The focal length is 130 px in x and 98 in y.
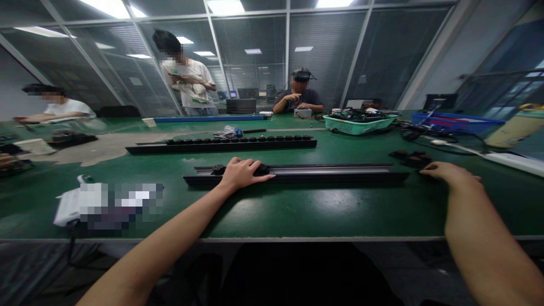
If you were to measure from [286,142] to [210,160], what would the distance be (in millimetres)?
352

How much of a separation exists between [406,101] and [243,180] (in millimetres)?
3709

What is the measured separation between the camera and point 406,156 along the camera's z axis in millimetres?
510

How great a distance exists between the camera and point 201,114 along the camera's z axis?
5.661 feet

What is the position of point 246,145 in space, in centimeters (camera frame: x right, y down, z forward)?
(-13.2, -7.8, 62.8)

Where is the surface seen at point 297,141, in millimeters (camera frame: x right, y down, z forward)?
(112, -101, 636)

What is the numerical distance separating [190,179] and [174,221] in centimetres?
17.0

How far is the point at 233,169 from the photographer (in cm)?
34.2

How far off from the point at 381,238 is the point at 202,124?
149.8cm

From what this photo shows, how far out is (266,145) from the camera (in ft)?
2.06

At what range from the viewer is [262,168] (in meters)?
0.37

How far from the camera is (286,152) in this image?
1.985 ft

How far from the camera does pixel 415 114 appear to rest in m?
0.90

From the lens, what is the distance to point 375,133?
821mm

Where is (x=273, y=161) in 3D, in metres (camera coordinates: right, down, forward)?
(-0.004, 0.019, 0.530)

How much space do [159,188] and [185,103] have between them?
175.9 centimetres

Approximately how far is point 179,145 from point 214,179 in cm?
40.3

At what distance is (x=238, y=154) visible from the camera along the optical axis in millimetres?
593
